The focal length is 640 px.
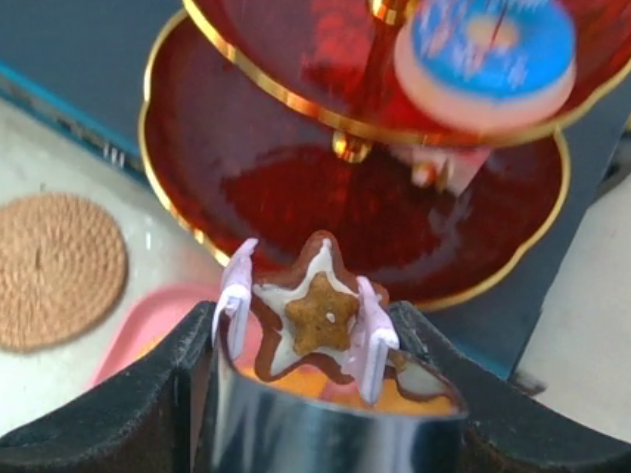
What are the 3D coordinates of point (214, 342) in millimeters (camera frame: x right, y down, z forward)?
(-18, 19, 116)

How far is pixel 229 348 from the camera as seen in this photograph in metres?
0.116

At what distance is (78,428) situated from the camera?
0.251ft

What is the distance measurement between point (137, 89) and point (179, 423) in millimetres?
334

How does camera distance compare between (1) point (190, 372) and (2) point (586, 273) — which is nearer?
(1) point (190, 372)

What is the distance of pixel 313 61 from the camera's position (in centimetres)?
25.3

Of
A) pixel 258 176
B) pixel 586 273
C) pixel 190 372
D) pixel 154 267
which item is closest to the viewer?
pixel 190 372

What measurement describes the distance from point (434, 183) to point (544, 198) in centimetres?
6.2

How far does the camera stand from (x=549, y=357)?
38.7cm

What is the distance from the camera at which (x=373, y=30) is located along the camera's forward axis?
272mm

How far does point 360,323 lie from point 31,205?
315mm

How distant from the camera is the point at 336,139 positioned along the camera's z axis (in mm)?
376

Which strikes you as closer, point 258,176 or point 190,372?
point 190,372

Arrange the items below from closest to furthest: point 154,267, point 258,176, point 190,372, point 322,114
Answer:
point 190,372 < point 322,114 < point 258,176 < point 154,267

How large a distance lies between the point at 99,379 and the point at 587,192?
30.7 cm

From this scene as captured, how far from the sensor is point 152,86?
13.57 inches

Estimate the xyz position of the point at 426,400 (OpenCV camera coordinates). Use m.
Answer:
(0.016, 0.023, 0.091)

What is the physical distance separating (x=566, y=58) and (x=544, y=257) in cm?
15.2

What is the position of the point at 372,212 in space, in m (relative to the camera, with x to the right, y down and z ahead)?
(0.032, -0.013, 0.361)

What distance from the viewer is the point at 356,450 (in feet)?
0.274

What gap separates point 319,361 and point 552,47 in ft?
0.573

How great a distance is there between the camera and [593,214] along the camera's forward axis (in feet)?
1.437

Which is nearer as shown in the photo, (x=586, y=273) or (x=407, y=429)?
(x=407, y=429)
